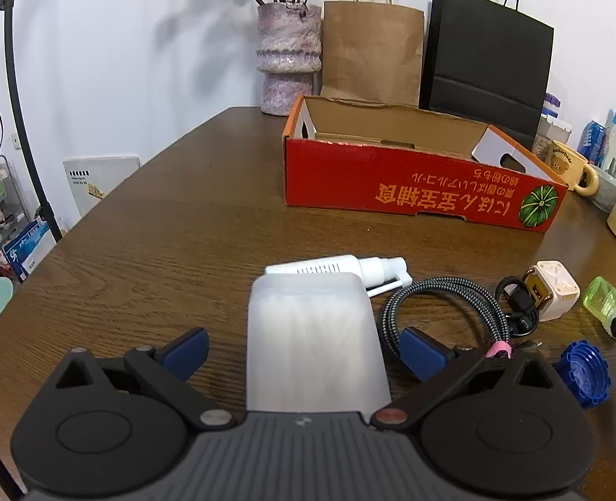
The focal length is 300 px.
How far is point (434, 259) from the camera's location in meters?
0.241

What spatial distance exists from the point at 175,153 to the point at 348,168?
284 millimetres

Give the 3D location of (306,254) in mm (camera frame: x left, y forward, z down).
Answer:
(1, 240, 3)

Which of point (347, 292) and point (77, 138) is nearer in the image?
point (347, 292)

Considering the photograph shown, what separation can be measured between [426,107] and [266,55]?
0.327 metres

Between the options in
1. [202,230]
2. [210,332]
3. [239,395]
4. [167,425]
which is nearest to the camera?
[167,425]

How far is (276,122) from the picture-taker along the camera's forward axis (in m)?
0.525

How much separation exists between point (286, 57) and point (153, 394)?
1.883 ft

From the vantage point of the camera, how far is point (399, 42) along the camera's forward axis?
0.471m

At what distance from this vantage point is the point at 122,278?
0.677ft

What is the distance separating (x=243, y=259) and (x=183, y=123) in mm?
672

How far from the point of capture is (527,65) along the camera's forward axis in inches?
15.20

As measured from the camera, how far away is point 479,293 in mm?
191

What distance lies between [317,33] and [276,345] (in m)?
0.584

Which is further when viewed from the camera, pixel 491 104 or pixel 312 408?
pixel 491 104

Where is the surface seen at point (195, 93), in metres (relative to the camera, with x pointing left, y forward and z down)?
(0.289, 0.663, -0.408)

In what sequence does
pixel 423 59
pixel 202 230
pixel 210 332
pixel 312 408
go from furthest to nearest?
pixel 423 59 → pixel 202 230 → pixel 210 332 → pixel 312 408

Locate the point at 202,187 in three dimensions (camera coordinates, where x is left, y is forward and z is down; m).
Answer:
(0.119, 0.320, -0.071)

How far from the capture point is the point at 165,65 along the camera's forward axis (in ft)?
2.022

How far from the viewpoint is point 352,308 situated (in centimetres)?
15.1

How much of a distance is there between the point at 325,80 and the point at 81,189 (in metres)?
0.985

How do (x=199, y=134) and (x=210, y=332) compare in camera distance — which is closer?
(x=210, y=332)

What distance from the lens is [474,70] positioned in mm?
433
